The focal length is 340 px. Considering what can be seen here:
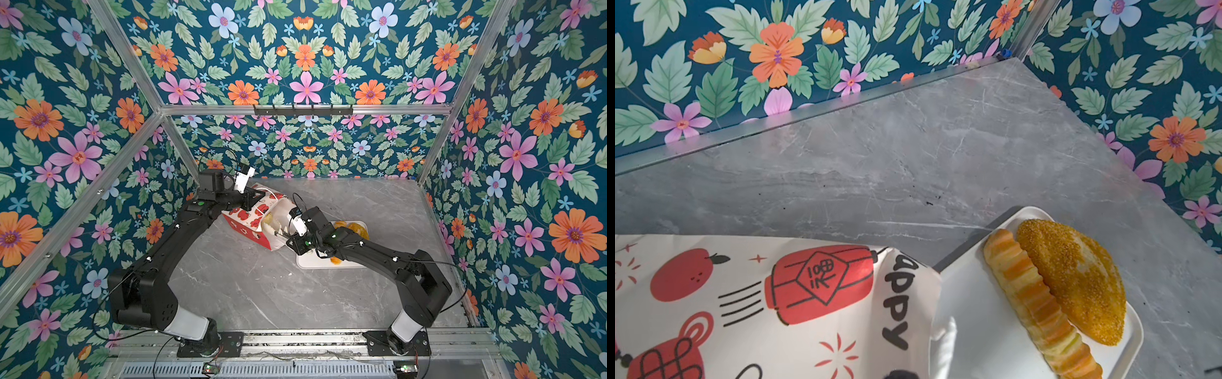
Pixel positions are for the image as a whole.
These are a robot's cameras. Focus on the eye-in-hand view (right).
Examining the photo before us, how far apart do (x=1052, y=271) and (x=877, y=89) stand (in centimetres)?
38.8

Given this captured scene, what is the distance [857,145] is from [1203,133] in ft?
2.109

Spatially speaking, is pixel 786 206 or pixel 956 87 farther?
pixel 956 87

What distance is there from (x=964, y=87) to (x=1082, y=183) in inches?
10.74

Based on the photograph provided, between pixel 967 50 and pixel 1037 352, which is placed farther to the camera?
pixel 967 50

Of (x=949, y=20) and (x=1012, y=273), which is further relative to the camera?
(x=949, y=20)

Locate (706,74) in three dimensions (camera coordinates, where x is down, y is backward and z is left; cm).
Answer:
(-12.4, -38.0, 24.5)

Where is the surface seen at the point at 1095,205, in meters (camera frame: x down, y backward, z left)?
(0.027, -0.594, -0.304)

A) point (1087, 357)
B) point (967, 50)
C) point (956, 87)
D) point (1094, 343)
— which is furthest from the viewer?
point (967, 50)

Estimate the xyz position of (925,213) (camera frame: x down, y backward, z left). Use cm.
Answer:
(3.2, -45.7, -0.8)

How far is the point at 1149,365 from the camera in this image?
44.7 cm

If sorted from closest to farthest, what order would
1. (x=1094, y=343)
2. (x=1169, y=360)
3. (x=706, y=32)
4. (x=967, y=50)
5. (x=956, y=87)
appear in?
1. (x=706, y=32)
2. (x=1094, y=343)
3. (x=1169, y=360)
4. (x=956, y=87)
5. (x=967, y=50)

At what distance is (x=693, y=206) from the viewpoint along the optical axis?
355mm

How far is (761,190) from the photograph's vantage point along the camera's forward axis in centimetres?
39.3

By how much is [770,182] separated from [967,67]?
0.490 m

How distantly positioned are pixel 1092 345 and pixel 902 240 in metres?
0.271

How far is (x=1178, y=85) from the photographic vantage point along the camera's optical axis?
0.657 meters

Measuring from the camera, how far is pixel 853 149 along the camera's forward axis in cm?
47.5

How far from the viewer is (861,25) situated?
481 mm

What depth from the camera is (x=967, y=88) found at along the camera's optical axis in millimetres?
659

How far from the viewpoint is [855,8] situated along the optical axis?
454mm

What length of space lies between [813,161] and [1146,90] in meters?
0.658

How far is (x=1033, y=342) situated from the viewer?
40.0 cm
